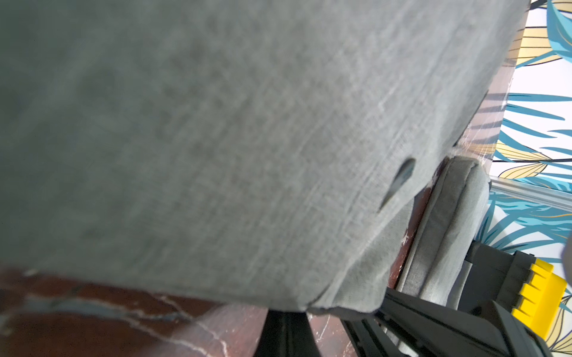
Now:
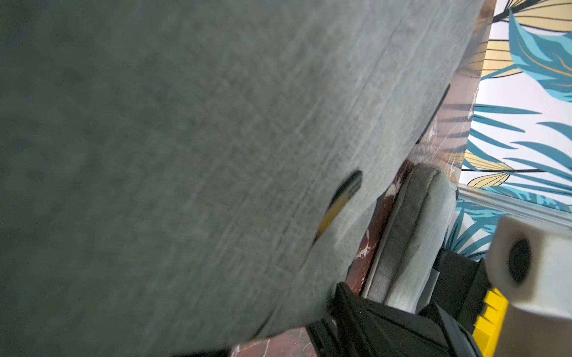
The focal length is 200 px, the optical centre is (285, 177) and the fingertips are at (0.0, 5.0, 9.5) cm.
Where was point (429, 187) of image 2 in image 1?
[467, 179]
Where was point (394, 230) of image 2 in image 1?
[432, 221]
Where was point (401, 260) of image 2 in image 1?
[439, 248]
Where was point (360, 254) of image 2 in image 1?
[400, 242]
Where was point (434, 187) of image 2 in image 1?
[472, 179]
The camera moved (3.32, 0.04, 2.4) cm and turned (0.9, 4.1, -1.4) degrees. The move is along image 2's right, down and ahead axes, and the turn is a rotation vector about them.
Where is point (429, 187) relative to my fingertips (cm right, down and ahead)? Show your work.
Match in image 1: (467, 179)
Lens distortion: small, but non-square pixels can throw off triangulation
Depth ≈ 20.4 cm
Right of the camera = (x − centre x) × depth ÷ focal length = (429 − 285) × 20.4 ÷ 200 = 14.7 cm
Down from the camera = (y − centre y) × depth ÷ focal length = (187 − 177) × 20.4 ÷ 200 = 1.0 cm
Offset = (right, down, depth) − fingertips = (14.7, 1.0, 20.4) − (0.0, 5.0, 9.5) = (14.7, -4.0, 10.9) cm
Between the fingers? no
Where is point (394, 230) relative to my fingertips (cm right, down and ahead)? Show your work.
Match in image 1: (432, 221)
Lens distortion: small
With the camera's turn undone = (432, 221) rotated by (-0.9, -4.1, 1.4) degrees = (410, 225)
Disparity in x = 410 − 394 = 16 px
Pixels from centre = 410 − 285 = 125 px
Depth = (focal length × move right − pixels from centre × move ahead) ÷ disparity = (200 × 3.32 − 125 × 2.4) ÷ 16 = (664 − 300) ÷ 16 = 364 ÷ 16 = 22.8 cm
Right of the camera ≈ 12.5 cm
Down from the camera ≈ 5.6 cm
Offset = (right, down, depth) − fingertips = (12.5, 5.6, 22.8) − (0.0, 5.0, 9.5) = (12.5, 0.6, 13.3) cm
Between the fingers? no
